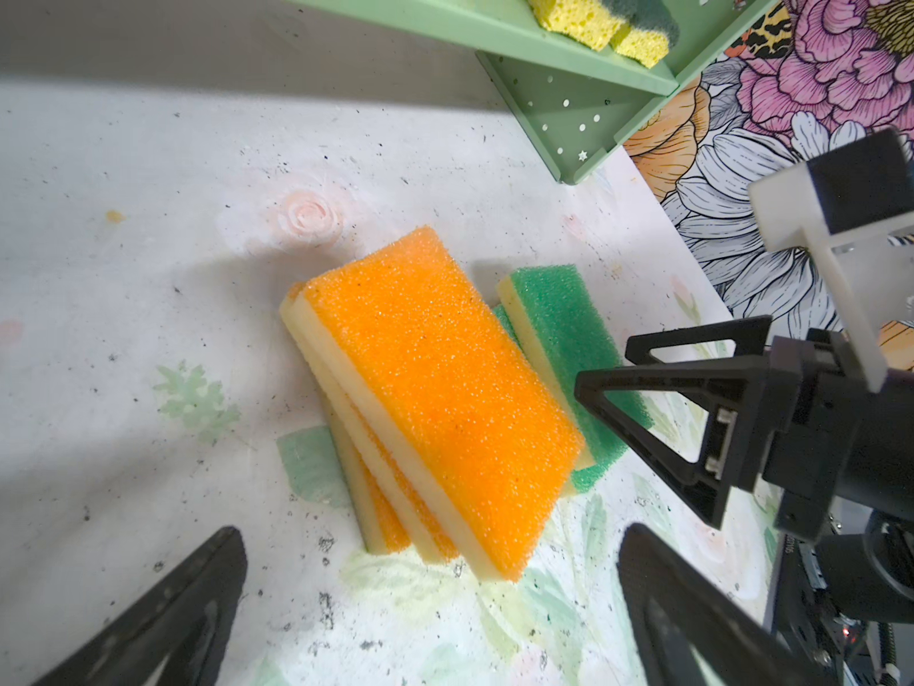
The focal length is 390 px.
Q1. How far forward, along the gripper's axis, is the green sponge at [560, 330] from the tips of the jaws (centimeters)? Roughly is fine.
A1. 15 centimeters

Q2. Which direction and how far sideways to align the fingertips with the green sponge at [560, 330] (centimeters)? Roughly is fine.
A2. 8 centimeters right

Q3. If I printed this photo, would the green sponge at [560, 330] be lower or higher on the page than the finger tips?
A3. higher

